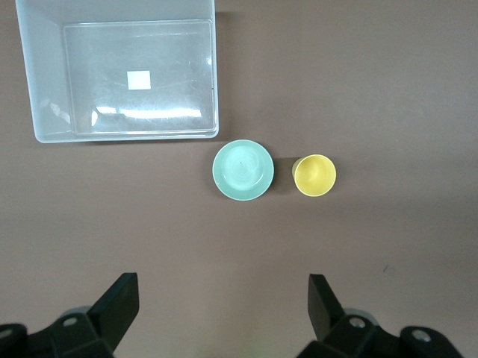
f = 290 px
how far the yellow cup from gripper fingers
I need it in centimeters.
44 cm
